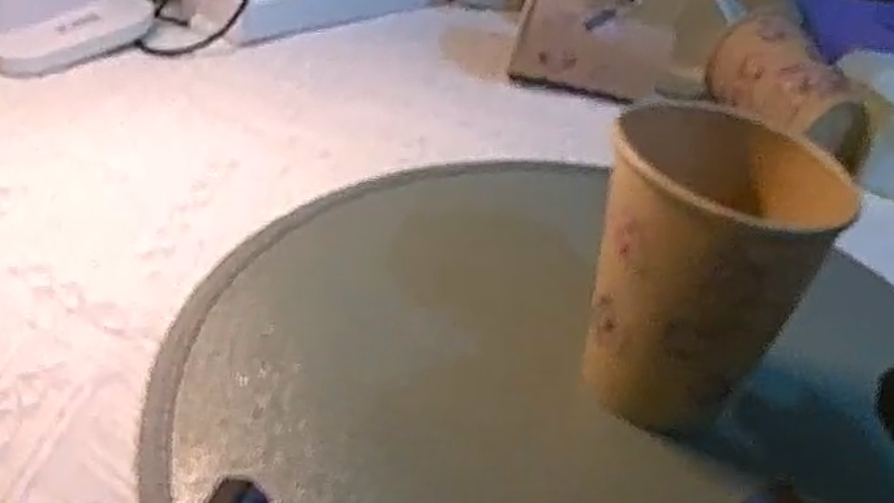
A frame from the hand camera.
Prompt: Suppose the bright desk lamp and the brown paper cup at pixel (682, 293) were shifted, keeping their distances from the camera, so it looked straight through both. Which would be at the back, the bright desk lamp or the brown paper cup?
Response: the bright desk lamp

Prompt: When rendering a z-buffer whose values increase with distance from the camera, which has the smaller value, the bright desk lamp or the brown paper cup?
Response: the brown paper cup

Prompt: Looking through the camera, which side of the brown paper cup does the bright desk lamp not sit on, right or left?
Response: right

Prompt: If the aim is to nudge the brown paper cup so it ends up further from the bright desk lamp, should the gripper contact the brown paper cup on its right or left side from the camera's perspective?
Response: left

